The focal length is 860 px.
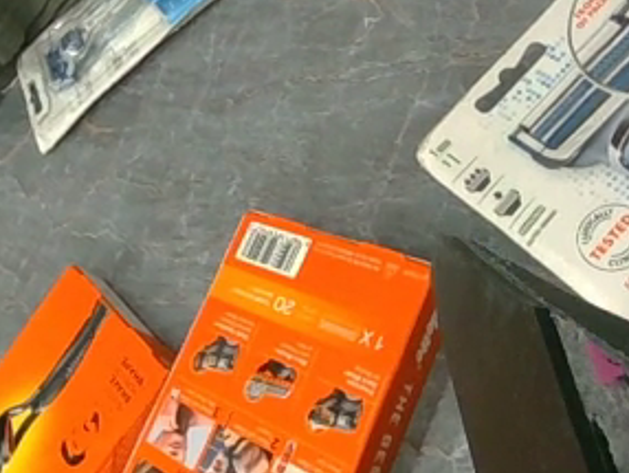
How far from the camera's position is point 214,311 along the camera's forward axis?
14.81 inches

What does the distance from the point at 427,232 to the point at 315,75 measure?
0.370 feet

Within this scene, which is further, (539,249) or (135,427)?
(135,427)

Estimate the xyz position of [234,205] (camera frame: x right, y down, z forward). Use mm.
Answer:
(-40, -16, 427)

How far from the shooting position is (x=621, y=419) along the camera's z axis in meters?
0.091

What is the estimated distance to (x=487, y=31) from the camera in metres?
0.389

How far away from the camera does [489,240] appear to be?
35.1cm

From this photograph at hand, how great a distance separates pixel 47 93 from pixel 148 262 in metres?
0.173

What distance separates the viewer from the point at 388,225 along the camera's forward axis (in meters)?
0.378

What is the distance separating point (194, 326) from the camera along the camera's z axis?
0.379m

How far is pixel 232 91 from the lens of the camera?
18.11 inches

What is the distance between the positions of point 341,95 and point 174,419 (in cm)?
17.0

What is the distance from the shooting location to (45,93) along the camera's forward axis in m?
0.546

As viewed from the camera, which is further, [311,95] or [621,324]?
[311,95]

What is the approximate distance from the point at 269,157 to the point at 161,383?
4.85 inches

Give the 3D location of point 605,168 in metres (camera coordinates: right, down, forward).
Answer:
(0.101, -0.025, 0.314)

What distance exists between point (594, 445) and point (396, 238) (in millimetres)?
277

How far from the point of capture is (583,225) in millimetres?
311

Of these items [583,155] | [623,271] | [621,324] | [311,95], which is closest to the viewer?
[621,324]

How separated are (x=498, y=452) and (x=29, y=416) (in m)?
0.334

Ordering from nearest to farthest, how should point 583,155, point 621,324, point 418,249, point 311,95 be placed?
point 621,324 → point 583,155 → point 418,249 → point 311,95

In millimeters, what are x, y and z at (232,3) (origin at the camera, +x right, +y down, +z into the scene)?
(-48, -136, 489)

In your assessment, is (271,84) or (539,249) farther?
(271,84)
